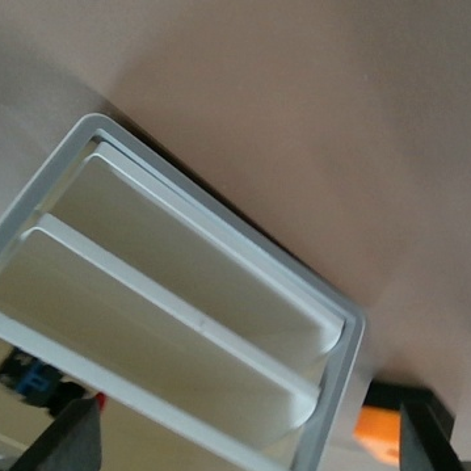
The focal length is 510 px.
> How far sideways must you move the gripper to be aligned with the orange cube located at (379, 430)? A rough figure will do.
0.11 metres right
> how much sideways and how much vertical for the gripper to target the drawer located at (200, 251)
A rough figure will do.
0.06 metres left and 0.03 metres up
> Need the vertical delta between the gripper's pointing axis and the orange cube located at (379, 430) in tool coordinates. A rough figure will do.
0.17 metres down
> What distance along the pointing axis separates the jaws from the drawer located at (200, 251)? A rough figure will do.
0.25 metres
> How far does the camera sit from the orange cube located at (379, 430)? A rough figure will do.
0.53 metres
